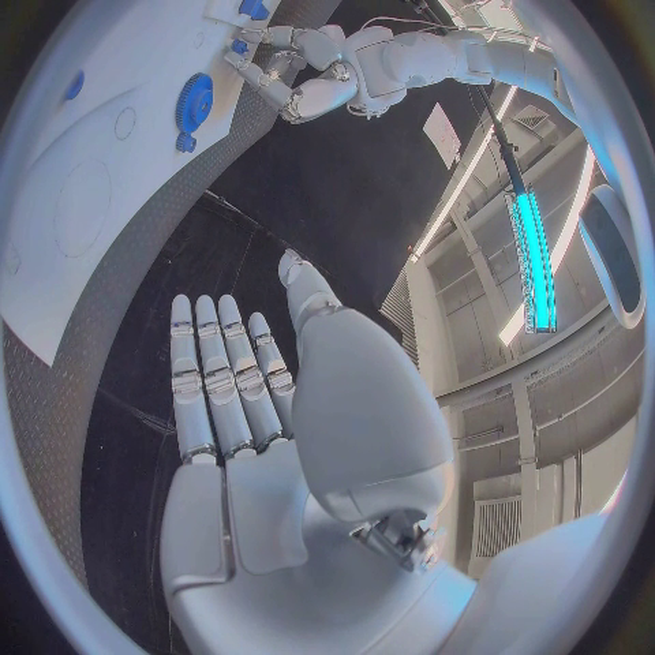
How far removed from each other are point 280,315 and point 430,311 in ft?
6.91

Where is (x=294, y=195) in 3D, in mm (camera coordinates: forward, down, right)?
(849, -542, -143)

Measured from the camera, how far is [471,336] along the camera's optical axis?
82.27 inches

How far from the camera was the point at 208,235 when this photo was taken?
29.60 inches

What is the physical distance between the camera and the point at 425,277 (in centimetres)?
247.5

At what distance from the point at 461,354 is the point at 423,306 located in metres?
0.89

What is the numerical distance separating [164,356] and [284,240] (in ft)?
2.42

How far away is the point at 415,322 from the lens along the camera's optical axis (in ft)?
6.06

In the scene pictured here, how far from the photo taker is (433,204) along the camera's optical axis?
940 mm

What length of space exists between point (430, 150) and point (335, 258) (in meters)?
0.80

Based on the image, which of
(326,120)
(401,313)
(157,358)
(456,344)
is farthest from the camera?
(456,344)

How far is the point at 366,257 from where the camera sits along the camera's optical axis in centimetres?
106.6

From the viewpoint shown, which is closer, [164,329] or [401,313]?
[164,329]

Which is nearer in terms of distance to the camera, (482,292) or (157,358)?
(157,358)

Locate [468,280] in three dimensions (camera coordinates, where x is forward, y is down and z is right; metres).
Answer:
(2.239, -0.574, 2.229)

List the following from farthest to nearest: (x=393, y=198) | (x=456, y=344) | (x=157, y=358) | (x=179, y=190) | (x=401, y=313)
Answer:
(x=456, y=344), (x=401, y=313), (x=393, y=198), (x=157, y=358), (x=179, y=190)

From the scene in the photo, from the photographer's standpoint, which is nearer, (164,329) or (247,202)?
(164,329)

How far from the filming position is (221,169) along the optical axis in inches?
12.54

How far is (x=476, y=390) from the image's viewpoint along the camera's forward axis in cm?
134.6

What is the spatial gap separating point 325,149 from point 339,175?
0.422 ft

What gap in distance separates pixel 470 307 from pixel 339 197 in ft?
8.13

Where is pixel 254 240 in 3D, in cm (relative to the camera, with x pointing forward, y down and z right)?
(88.9, -36.5, -35.4)

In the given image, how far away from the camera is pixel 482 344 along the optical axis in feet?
6.27
